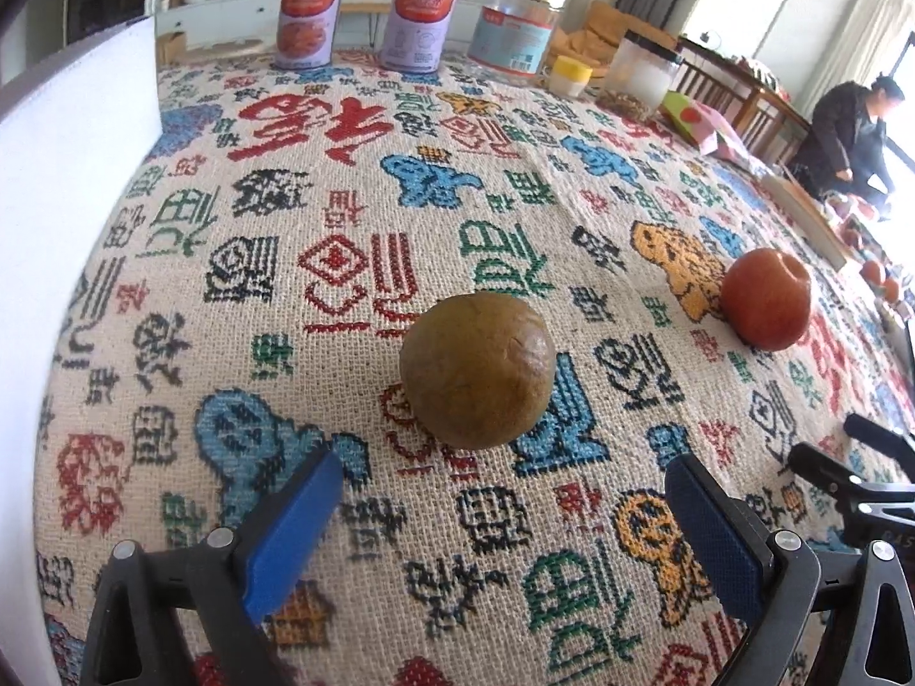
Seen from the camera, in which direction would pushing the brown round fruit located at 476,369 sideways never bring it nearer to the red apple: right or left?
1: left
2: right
1
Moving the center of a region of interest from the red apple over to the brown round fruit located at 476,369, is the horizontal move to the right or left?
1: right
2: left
2
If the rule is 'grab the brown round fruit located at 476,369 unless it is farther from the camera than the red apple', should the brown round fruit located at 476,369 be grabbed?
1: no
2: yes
2
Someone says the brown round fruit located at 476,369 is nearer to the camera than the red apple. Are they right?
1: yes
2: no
1
